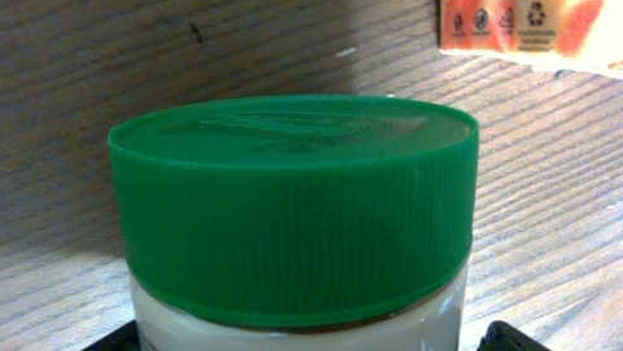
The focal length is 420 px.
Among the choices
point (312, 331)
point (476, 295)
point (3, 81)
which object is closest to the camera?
point (312, 331)

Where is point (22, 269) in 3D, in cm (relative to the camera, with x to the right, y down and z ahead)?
(-7.5, 2.4, 10.6)

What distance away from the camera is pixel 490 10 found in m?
0.10

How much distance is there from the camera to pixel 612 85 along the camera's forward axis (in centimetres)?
13.8

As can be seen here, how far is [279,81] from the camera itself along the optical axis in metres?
0.11

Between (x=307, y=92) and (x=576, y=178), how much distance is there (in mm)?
103

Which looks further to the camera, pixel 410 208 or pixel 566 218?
pixel 566 218

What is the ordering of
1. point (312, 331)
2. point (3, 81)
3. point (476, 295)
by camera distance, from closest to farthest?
1. point (312, 331)
2. point (3, 81)
3. point (476, 295)

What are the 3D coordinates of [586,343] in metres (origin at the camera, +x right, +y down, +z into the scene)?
(0.121, 0.074, 0.176)

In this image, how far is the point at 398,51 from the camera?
115 millimetres

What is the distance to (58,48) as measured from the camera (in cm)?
9.4

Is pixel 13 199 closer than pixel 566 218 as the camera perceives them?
Yes

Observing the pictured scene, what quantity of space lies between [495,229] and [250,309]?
0.11 meters

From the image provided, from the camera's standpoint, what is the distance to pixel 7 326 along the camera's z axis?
0.11m

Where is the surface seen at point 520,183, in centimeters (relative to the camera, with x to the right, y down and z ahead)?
(7.1, 0.3, 14.0)

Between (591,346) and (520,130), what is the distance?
0.12 m

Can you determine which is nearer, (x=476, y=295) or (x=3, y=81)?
(x=3, y=81)

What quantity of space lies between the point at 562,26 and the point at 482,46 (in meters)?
0.02

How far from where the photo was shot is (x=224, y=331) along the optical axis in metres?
0.06

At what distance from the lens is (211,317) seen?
2.40 inches

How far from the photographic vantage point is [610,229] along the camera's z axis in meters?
0.16

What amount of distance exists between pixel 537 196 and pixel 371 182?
0.11 metres
